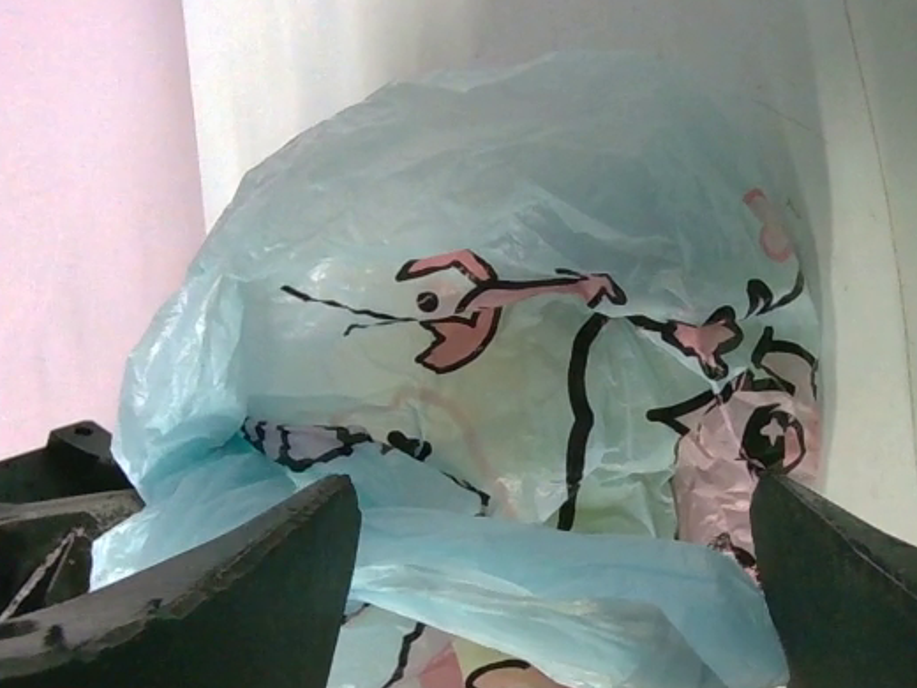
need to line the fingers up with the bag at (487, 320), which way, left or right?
Left.
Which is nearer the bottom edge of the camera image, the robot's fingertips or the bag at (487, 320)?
The robot's fingertips.
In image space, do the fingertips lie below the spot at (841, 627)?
No.
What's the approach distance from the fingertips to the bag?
Approximately 6.0 cm.
